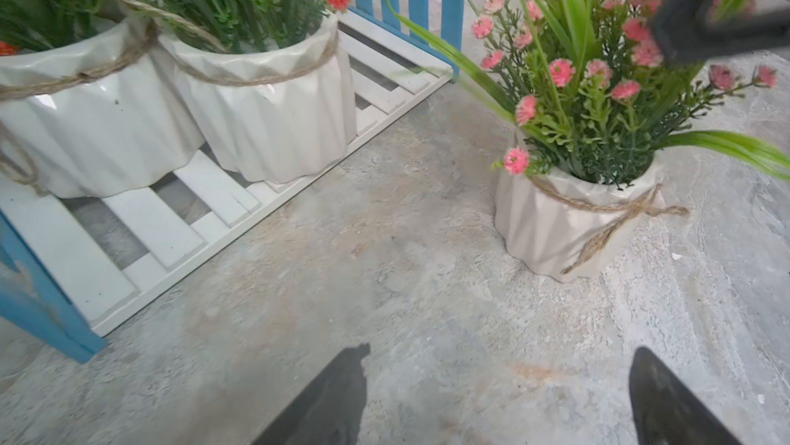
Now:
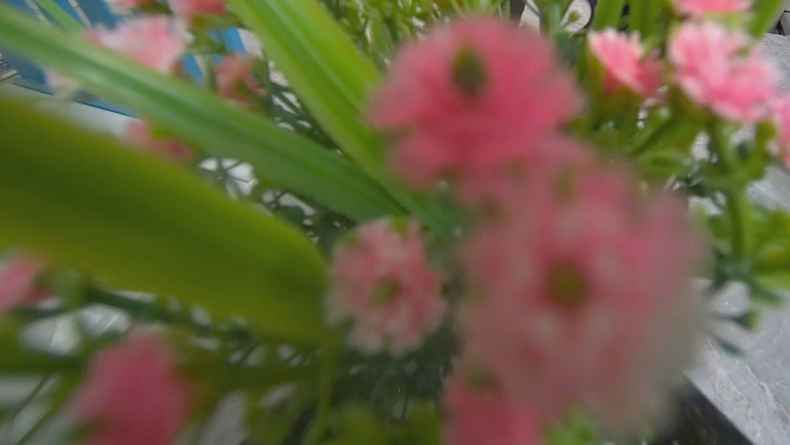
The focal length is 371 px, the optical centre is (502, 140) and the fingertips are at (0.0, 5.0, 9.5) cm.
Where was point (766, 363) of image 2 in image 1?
[734, 269]
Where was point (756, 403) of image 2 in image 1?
[719, 282]
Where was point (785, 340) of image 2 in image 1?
[752, 264]
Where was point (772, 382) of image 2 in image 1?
[734, 277]
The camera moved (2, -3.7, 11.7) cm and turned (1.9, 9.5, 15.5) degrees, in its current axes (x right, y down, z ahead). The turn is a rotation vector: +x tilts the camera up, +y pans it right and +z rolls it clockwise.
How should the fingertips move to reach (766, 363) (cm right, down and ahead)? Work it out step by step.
Same point in image 1: (734, 269)
Lens distortion: small
With the camera's turn undone = (734, 269) rotated by (-1.9, -9.5, -15.5) degrees = (683, 217)
Shift in y = 217 - 363 = -146 px
Pixels from centre = 217 - 140 = 77 px
Depth = (focal length * move down - pixels from centre * move ahead) / shift = (371 * (-3.7) - 77 * 11.7) / (-146) = (-1372.7 - 900.9) / (-146) = -2273.6 / (-146) = 15.6 cm
Right of the camera: about 11.2 cm
Down from the camera: about 8.8 cm
Offset = (right, down, depth) - fingertips = (11.2, 8.8, 15.6) - (0.0, 5.0, 9.5) = (11.2, 3.8, 6.1) cm
Is that point where the fingertips would close? no
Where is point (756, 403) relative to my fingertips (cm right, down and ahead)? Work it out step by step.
Same point in image 1: (719, 282)
Lens distortion: small
With the camera's turn undone = (719, 282) rotated by (-1.9, -9.5, -15.5) degrees = (674, 233)
Shift in y = 233 - 403 = -170 px
Pixels from centre = 233 - 140 = 93 px
Depth = (focal length * move down - pixels from centre * move ahead) / shift = (371 * (-3.7) - 93 * 11.7) / (-170) = (-1372.7 - 1088.1) / (-170) = -2460.8 / (-170) = 14.5 cm
Right of the camera: about 10.0 cm
Down from the camera: about 9.6 cm
Offset = (right, down, depth) - fingertips = (10.0, 9.6, 14.5) - (0.0, 5.0, 9.5) = (10.0, 4.6, 5.0) cm
Is that point where the fingertips would close? no
